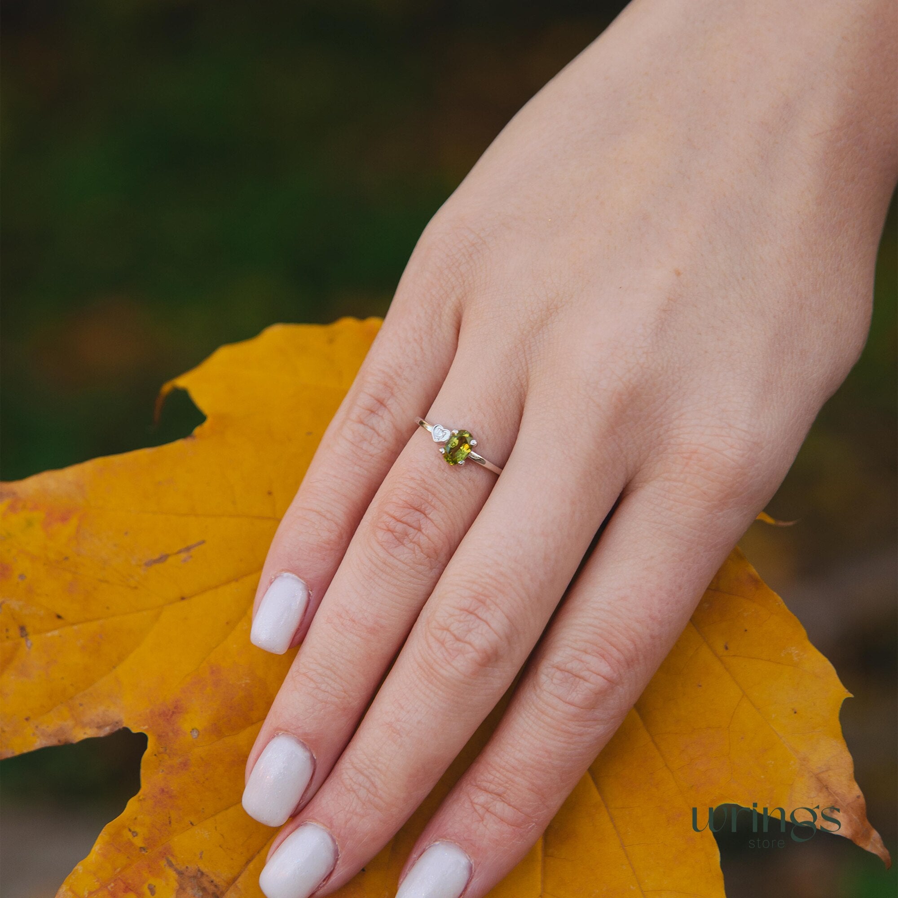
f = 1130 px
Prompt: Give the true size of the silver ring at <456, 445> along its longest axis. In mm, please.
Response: 18 mm.

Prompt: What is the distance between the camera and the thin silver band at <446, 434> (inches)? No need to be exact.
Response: Roughly 8 in.

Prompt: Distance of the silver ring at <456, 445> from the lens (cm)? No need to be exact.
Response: 20 cm from the camera.

